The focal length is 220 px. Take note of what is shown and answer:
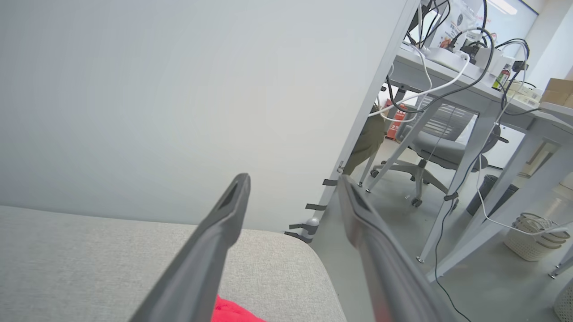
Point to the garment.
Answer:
[233,312]

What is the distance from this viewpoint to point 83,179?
1.687ft

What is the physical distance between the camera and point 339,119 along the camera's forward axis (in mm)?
539

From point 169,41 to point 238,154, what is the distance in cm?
27.3

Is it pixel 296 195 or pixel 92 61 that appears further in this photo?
pixel 296 195

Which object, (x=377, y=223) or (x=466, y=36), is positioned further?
(x=466, y=36)

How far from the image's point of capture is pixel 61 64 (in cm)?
40.2

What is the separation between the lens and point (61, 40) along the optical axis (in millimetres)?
384

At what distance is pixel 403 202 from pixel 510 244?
0.722 metres

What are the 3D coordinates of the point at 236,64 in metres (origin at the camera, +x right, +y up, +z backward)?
(-0.098, 0.196, -0.448)

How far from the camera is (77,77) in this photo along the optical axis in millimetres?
417

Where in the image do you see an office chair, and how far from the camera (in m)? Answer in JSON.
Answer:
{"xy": [429, 147], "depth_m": 1.380}

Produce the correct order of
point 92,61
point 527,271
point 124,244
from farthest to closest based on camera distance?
point 527,271 > point 92,61 > point 124,244

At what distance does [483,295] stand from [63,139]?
1741 mm

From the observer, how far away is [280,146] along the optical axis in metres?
0.553

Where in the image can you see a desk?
(470,90)

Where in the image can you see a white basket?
(532,240)

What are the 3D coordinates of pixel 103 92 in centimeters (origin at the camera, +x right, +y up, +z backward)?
(-36.8, 13.7, -43.7)

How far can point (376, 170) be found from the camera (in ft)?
5.751

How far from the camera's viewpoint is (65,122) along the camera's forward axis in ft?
1.481

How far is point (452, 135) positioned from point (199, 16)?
1658mm
